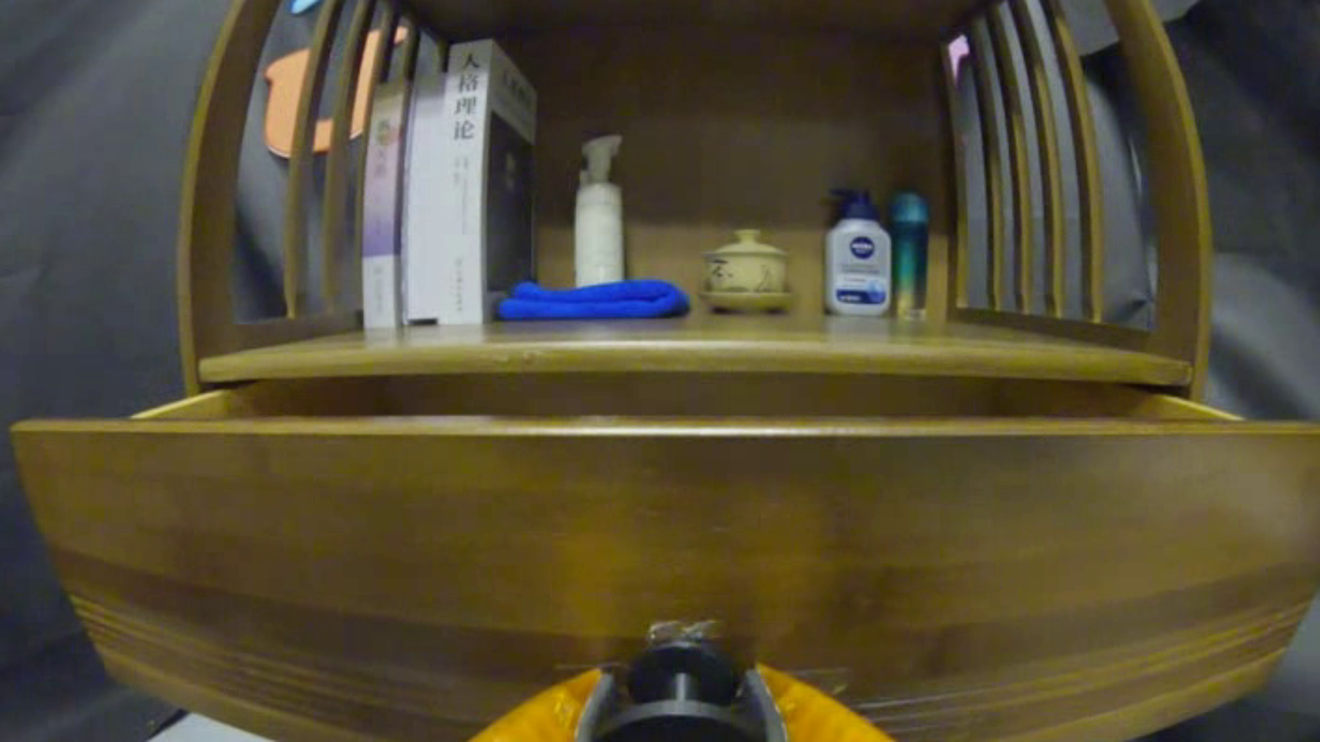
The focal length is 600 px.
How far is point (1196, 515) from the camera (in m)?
0.136
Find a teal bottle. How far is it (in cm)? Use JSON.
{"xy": [908, 256], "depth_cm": 53.9}
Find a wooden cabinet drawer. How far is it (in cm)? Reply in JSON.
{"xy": [690, 539], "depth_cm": 13.5}
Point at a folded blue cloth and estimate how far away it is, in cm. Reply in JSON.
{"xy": [595, 301], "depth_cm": 43.9}
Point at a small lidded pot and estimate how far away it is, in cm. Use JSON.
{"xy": [746, 269], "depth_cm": 49.3}
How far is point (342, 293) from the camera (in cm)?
39.7
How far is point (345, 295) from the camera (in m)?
0.401
